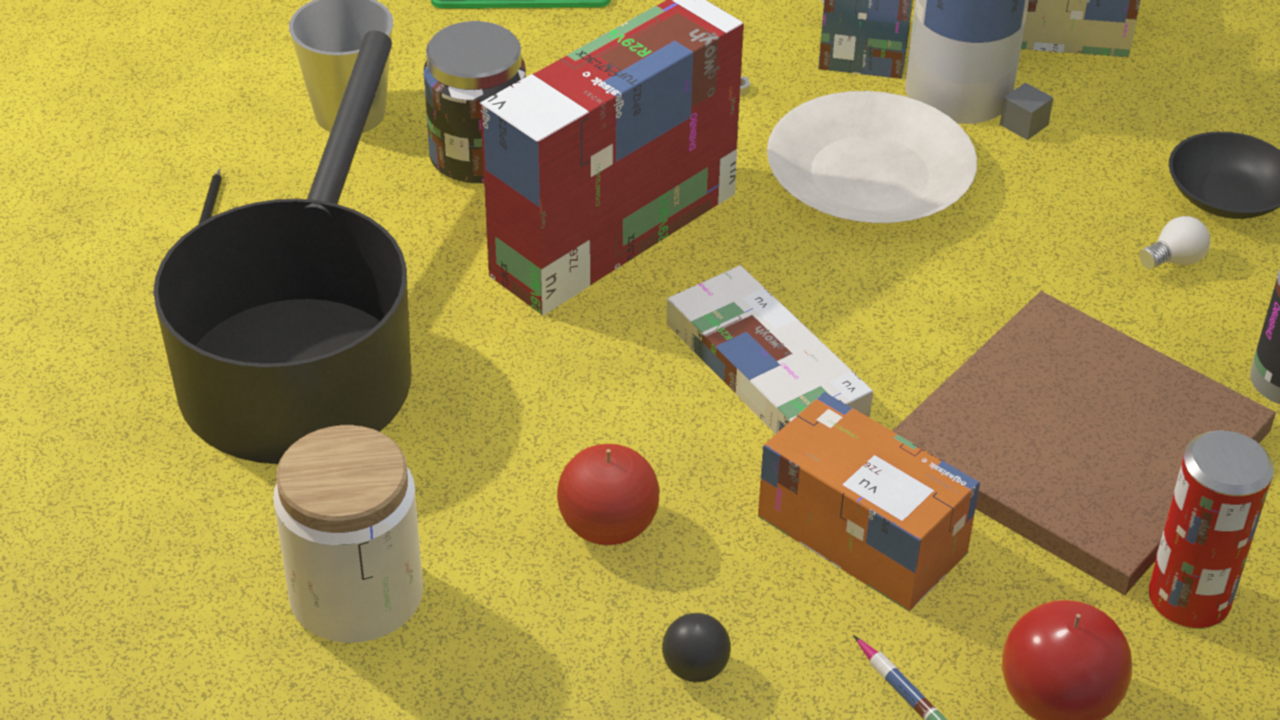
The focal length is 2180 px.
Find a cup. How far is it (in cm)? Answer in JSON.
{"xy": [336, 52], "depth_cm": 175.3}
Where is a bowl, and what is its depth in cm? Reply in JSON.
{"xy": [1227, 174], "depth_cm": 171.2}
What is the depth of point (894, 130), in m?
1.740
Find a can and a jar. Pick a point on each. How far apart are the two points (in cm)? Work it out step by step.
Can: pixel (1210, 528), depth ≈ 131.9 cm
Jar: pixel (348, 533), depth ≈ 130.1 cm
Offset across the image ≈ 51.9 cm
Depth offset = 131.9 - 130.1 = 1.8 cm
Distance = √(offset across the image² + depth offset²) = √(51.9² + 1.8²) = 51.9 cm
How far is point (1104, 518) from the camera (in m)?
1.428
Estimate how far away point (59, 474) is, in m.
1.472
